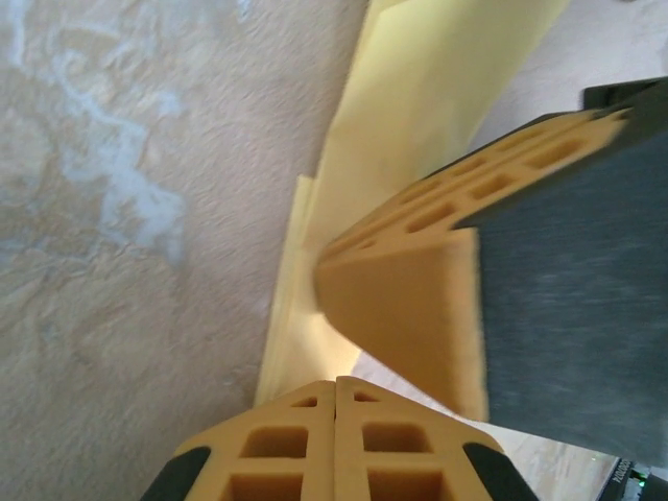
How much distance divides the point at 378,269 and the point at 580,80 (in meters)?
0.165

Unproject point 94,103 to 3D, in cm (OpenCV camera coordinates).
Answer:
(-3.5, -2.1, 6.0)

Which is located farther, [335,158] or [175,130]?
[335,158]

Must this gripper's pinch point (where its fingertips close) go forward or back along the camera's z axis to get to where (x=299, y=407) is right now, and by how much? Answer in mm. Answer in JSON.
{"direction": "back", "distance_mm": 17}

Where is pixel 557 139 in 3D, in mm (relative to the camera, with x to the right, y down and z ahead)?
(43, -21, 76)

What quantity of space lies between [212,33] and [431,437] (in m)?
0.077

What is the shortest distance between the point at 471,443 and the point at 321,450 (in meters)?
0.023

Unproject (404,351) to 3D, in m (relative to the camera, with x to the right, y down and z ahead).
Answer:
(0.014, 0.019, 0.076)

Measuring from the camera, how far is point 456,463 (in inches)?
2.27

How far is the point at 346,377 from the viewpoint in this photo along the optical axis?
0.292 ft

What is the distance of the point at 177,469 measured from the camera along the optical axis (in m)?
0.058

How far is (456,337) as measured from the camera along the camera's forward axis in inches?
2.62

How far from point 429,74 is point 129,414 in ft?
0.338

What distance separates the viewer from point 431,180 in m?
0.101

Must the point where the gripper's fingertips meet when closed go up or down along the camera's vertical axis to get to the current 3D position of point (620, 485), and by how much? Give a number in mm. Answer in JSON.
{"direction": "down", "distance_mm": 168}

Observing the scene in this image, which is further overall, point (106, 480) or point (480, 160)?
point (480, 160)

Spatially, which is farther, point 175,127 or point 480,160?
point 480,160

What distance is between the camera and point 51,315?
6.0cm

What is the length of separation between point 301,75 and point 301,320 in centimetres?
5.3

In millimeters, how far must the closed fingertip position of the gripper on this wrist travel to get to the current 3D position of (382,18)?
89

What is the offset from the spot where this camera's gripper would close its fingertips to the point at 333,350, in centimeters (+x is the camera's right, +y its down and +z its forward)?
(0.0, -0.9, 0.7)

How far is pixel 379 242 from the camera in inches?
3.14

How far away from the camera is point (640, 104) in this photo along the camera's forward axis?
0.234ft

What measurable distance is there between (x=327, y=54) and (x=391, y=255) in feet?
0.153

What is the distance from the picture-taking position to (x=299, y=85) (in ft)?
0.272
